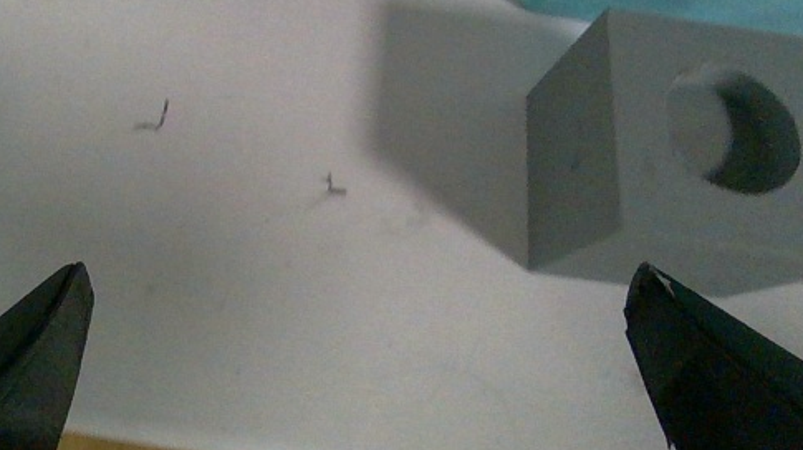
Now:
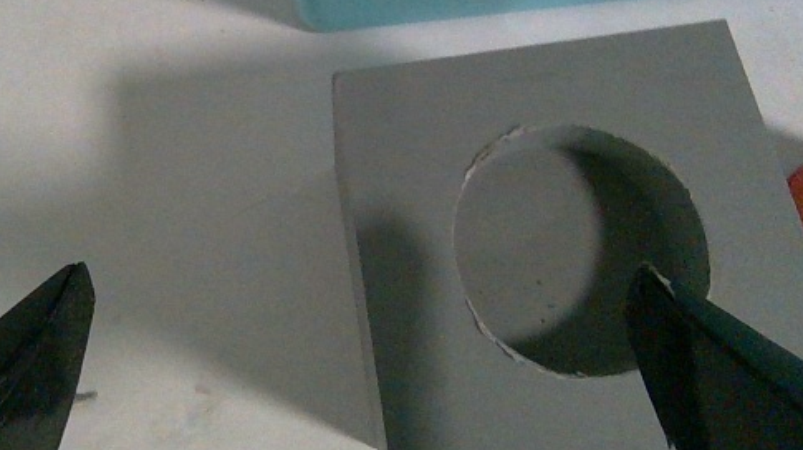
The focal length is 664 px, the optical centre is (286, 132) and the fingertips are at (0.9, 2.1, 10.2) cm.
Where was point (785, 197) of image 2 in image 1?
out of view
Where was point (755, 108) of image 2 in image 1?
out of view
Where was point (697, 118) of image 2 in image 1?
out of view
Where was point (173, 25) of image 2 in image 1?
out of view
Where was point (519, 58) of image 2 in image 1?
[711, 29]
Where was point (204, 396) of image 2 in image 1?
[419, 212]
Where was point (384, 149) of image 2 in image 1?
[630, 56]
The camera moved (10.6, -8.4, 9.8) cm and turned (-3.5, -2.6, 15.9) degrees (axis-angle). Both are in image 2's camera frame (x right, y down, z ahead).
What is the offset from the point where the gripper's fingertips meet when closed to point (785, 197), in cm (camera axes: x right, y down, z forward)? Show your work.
Match in image 1: out of view, so can't triangulate
Depth by eye ≈ 13.1 cm
Right of the camera ≈ 10.0 cm
Down from the camera ≈ 1.3 cm
From the fingertips = (right, down, depth) - fingertips = (10.0, 1.3, 13.1) - (0.9, 2.1, 10.2) = (9.1, -0.8, 2.9) cm
Between the fingers? no
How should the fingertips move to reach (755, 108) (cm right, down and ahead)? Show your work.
Match in image 1: out of view, so can't triangulate
Depth by eye ≈ 13.8 cm
Right of the camera ≈ 9.9 cm
Down from the camera ≈ -0.5 cm
From the fingertips = (right, down, depth) - fingertips = (9.9, -0.5, 13.8) - (0.9, 2.1, 10.2) = (9.0, -2.6, 3.6) cm
Between the fingers? no
